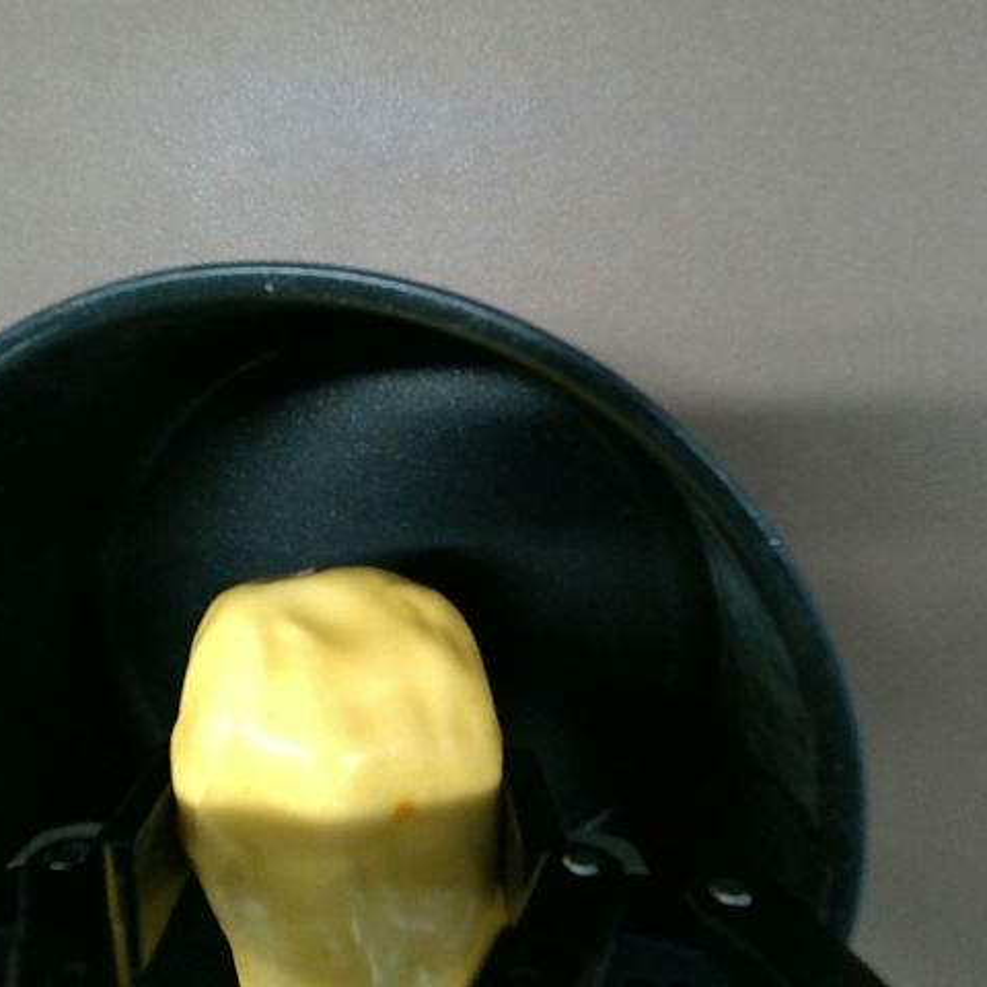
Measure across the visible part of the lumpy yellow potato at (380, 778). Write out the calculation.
True size ≈ 5.4 cm
Edges: (174, 794), (502, 769)
Apparent size = √((502 - 174)² + (794 - 769)²) = 329 px
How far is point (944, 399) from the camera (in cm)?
17.3
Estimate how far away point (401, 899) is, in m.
0.124
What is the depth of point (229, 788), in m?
0.122
